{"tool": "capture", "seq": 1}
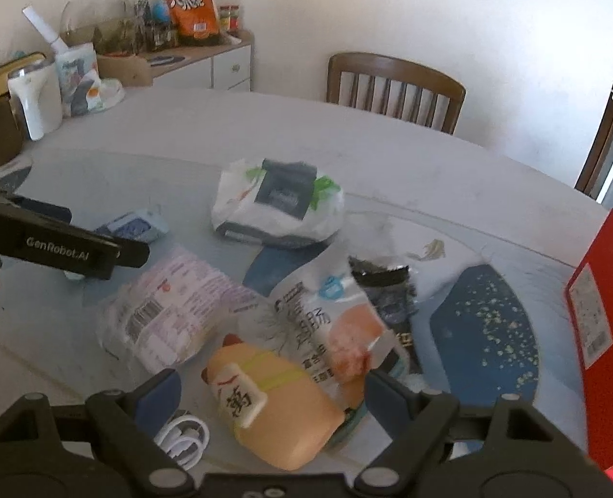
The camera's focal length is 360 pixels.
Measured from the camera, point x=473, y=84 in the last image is 1.04 m away.
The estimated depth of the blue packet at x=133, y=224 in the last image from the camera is 0.28 m.
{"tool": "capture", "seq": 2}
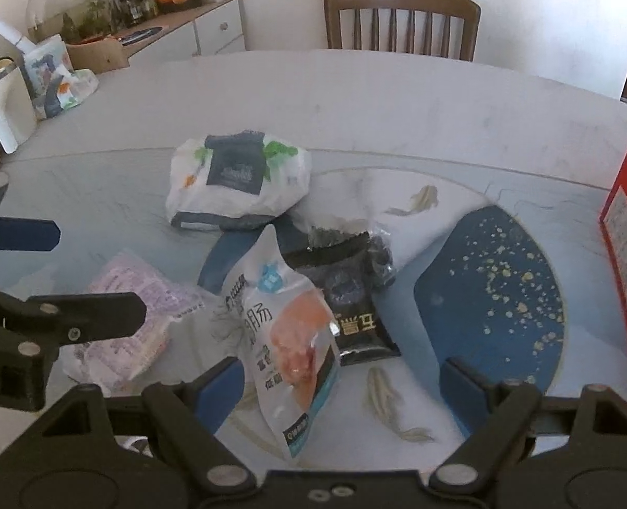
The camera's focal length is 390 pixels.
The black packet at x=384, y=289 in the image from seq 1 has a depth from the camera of 0.22 m.
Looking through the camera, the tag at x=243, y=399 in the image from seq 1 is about 0.15 m away.
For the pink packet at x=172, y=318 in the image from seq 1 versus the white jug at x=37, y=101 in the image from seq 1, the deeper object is the white jug.
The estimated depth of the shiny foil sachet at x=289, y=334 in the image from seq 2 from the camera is 0.19 m.
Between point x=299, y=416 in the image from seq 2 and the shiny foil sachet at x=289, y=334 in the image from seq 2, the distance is 0.04 m.
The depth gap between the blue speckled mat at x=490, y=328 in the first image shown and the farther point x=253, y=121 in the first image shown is 0.26 m.
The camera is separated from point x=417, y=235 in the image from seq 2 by 0.27 m.
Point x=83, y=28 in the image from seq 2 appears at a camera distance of 0.74 m.
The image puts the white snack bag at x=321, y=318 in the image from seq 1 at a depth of 0.20 m.
